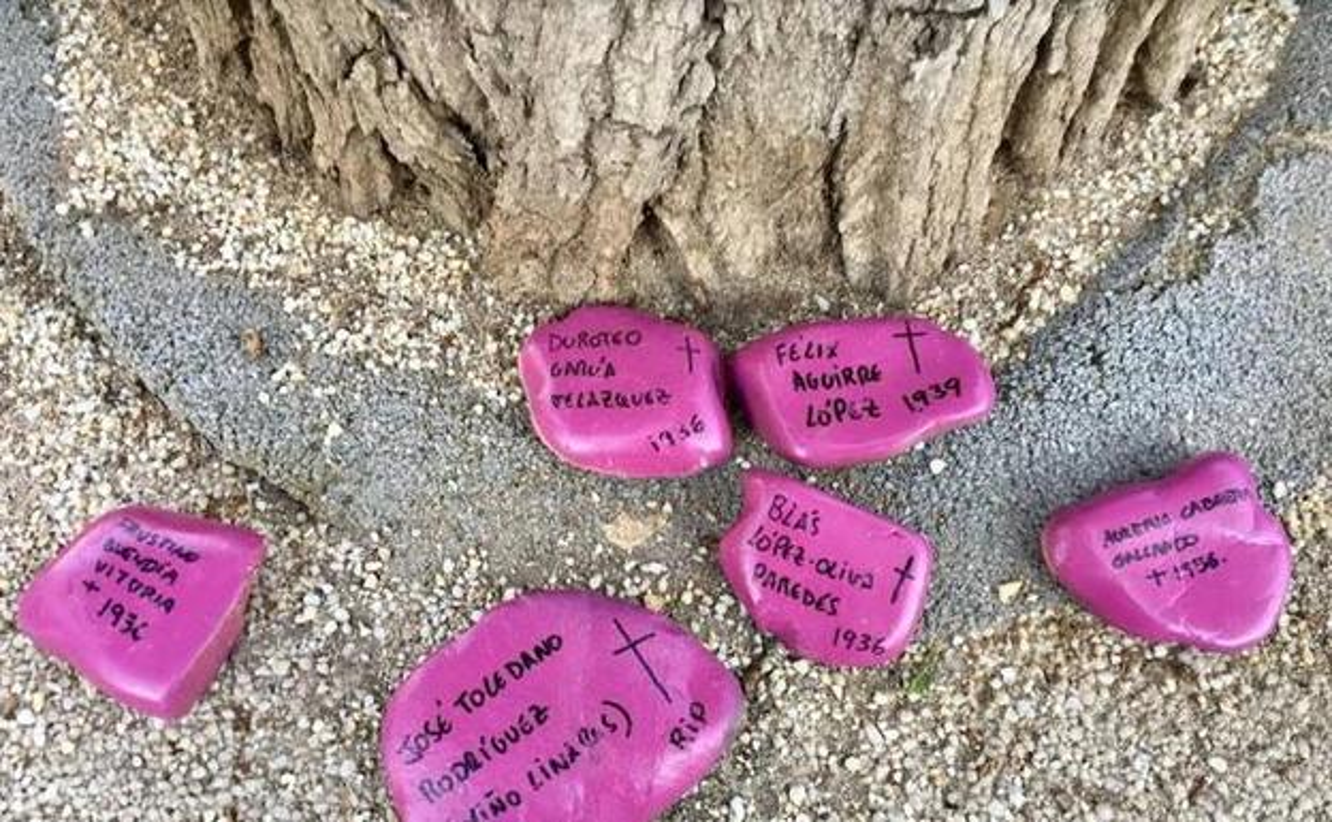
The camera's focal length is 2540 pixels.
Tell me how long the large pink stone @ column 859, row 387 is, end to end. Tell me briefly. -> Probably 10 cm.
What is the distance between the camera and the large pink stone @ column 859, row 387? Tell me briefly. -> Roughly 99 cm from the viewpoint.
